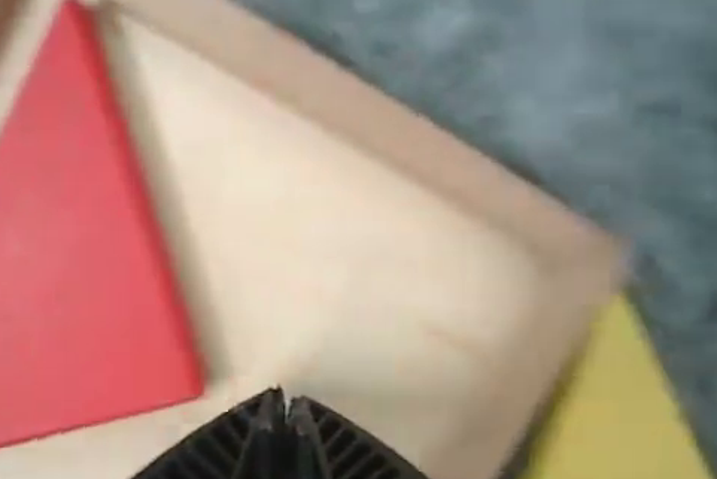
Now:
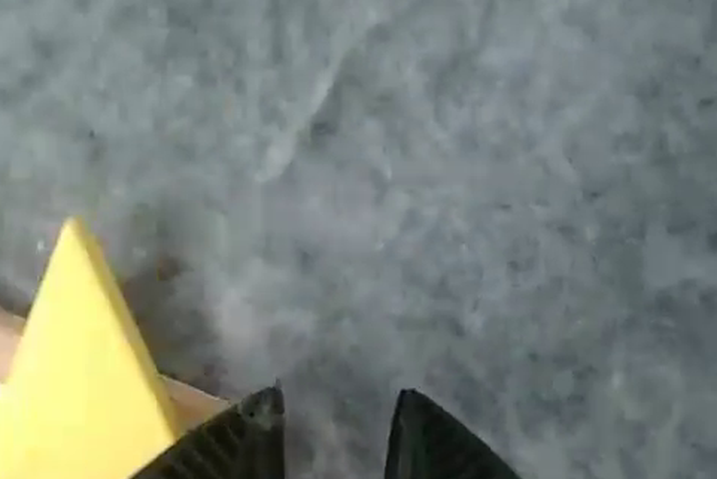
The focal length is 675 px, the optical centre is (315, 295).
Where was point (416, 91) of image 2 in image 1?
out of view
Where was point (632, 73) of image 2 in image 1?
out of view
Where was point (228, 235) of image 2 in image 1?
[558, 9]
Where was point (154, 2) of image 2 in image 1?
out of view
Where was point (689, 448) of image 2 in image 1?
out of view
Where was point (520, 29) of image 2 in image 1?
out of view
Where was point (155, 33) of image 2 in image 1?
out of view
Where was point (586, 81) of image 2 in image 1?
out of view
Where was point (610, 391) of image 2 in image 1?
out of view
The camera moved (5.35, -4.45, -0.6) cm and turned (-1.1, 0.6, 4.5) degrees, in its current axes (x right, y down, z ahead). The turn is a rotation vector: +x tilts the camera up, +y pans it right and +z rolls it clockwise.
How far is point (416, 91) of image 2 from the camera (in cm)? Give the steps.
In image 1: out of view, so can't triangulate
Depth by eye ≈ 12.2 cm
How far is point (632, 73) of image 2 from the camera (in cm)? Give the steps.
In image 1: out of view, so can't triangulate
Depth by eye ≈ 12.3 cm
